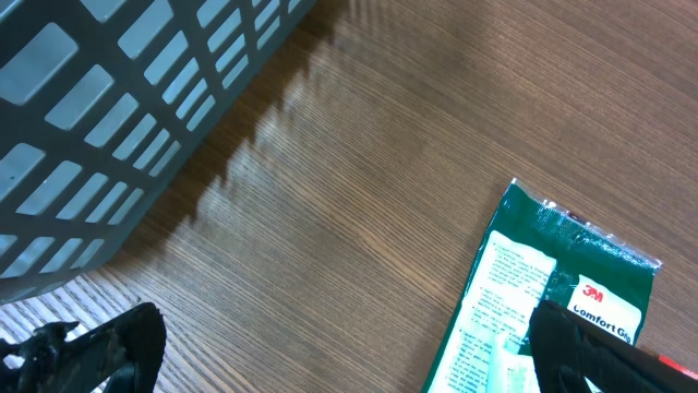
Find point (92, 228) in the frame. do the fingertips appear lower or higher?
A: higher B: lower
B
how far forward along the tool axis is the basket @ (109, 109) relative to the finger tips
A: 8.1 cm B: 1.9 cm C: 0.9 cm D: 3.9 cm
A
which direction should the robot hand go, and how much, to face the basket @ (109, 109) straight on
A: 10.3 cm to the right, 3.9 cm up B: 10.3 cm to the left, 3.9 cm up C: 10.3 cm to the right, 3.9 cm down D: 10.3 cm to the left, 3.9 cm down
B
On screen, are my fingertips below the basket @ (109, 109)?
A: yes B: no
A
